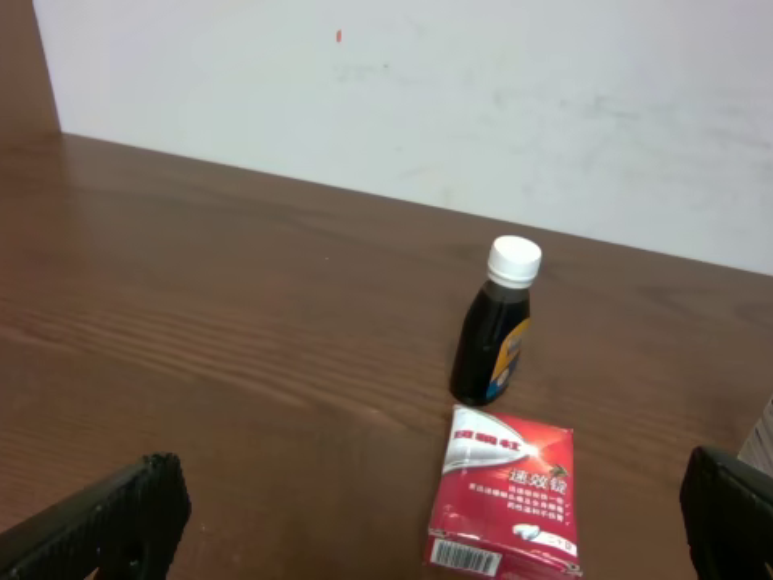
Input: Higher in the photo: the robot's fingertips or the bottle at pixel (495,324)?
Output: the bottle at pixel (495,324)
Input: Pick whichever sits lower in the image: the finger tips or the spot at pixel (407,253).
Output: the finger tips
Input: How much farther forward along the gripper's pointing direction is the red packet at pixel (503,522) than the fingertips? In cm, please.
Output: 9.7 centimeters
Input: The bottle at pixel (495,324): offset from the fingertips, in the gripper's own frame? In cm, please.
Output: 4.4 centimeters right / 8.7 centimeters down / 20.8 centimeters forward
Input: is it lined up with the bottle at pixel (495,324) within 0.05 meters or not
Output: no
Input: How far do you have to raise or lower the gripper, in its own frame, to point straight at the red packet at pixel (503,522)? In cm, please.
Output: 12.7 centimeters down
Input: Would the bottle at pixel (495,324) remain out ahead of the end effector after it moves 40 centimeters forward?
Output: no
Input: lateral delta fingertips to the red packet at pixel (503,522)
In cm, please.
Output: 3.7 centimeters right
